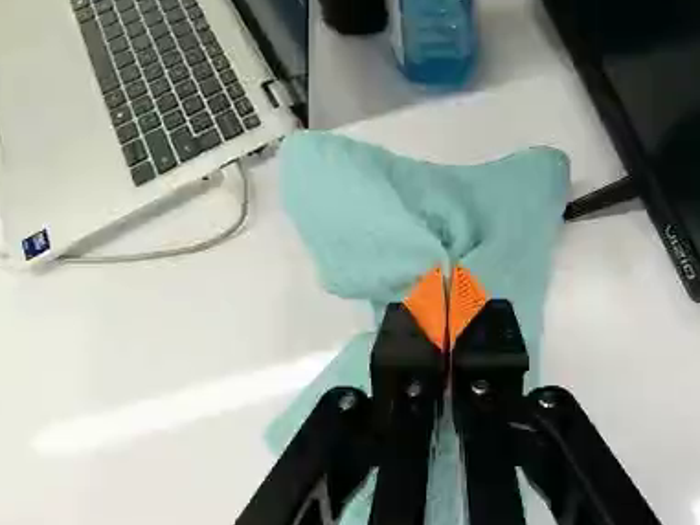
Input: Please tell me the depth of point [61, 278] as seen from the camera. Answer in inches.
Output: 14.3 in
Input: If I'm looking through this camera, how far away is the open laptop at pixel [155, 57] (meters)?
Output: 0.402 m
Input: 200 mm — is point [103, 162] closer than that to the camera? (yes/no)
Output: No
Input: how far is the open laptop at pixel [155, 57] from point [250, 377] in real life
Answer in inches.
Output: 11.3 in
